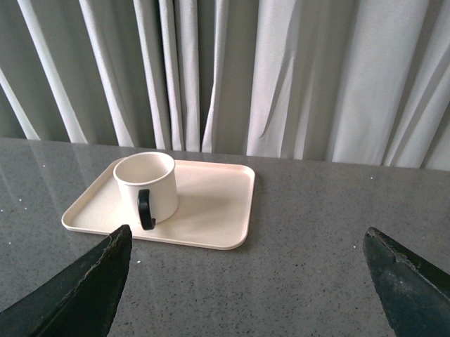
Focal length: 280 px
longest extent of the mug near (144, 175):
123 mm
